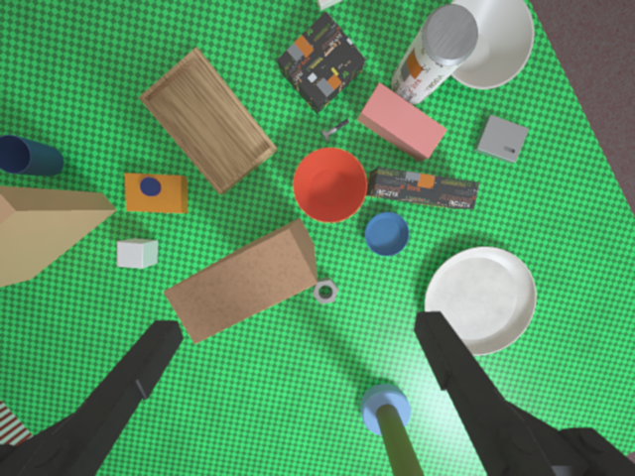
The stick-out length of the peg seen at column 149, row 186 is 0.7 centimeters.
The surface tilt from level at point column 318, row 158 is 62 degrees.
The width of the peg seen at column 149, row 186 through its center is 3.0 centimeters.
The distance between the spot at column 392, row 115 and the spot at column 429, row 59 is 8.8 centimeters.
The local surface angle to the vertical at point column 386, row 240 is 90 degrees.
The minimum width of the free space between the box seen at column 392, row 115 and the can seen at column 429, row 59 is 1.1 centimeters.
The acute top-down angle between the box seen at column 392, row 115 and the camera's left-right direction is 32 degrees.
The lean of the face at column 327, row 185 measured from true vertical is 90 degrees.
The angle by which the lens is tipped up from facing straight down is 7 degrees.
